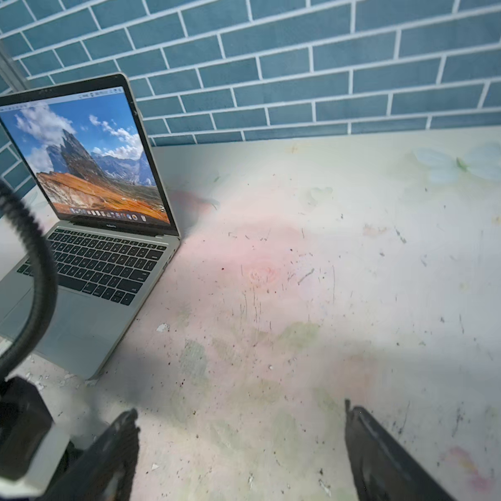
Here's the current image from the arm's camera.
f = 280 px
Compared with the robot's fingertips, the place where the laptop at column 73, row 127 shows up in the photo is higher.
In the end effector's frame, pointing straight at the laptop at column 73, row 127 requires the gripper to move up.
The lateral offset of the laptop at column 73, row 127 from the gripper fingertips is 22.5 centimetres left.
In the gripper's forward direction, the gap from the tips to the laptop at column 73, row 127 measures 35.6 centimetres.
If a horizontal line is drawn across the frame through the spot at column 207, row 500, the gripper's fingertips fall above it.
